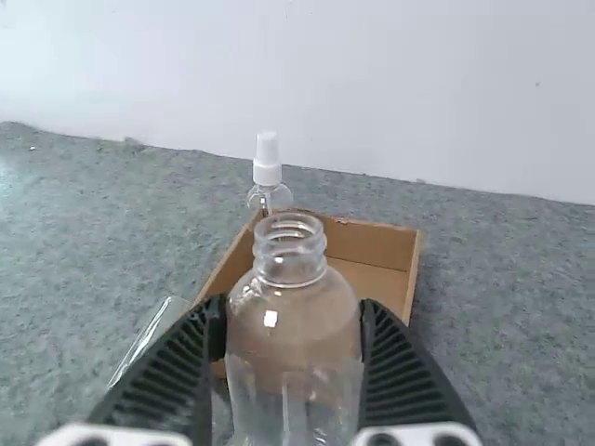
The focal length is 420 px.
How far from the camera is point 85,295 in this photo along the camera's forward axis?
405 millimetres

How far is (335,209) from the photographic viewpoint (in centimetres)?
50.2

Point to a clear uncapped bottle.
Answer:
(290, 344)

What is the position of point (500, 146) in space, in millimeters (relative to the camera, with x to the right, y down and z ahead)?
(224, -90, 487)

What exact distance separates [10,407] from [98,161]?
38.1 cm

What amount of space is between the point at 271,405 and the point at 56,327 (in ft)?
1.083

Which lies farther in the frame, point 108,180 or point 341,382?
point 108,180

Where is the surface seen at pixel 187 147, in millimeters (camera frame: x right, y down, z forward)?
(-177, -114, 623)

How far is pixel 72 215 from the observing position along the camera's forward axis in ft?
1.672

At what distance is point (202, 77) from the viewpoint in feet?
1.782

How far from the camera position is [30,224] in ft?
1.633

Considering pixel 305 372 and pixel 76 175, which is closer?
pixel 305 372

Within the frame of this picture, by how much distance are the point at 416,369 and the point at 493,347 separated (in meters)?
0.299

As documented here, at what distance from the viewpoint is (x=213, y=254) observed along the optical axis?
0.444m

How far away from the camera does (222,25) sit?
1.618 feet

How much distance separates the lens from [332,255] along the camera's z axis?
42.9cm

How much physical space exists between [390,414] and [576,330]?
0.365 meters

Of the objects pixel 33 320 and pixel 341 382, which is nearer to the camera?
pixel 341 382
